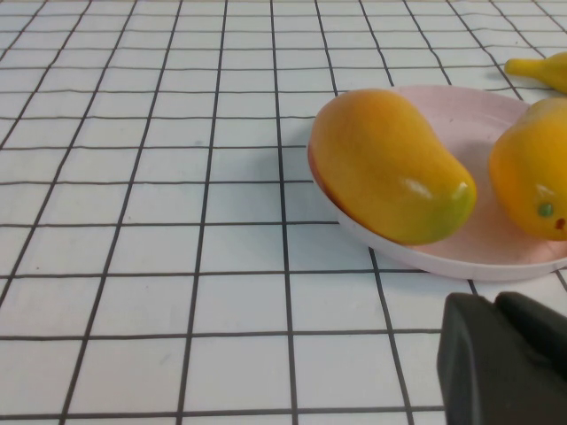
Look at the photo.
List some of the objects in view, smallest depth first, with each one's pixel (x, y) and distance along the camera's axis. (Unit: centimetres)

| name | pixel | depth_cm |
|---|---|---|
| yellow mango | [528, 168] | 27.0 |
| yellow mango | [372, 152] | 27.2 |
| pink plate | [489, 246] | 29.8 |
| yellow mango | [551, 71] | 42.8 |

